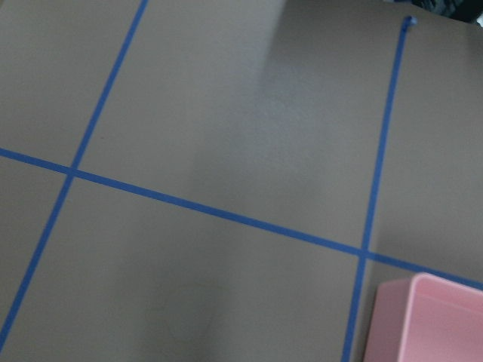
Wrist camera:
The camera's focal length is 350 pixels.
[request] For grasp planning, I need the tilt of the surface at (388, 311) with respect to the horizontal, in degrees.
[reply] 87 degrees
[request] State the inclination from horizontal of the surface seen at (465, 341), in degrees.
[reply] 1 degree
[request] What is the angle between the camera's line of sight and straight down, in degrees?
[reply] 15 degrees
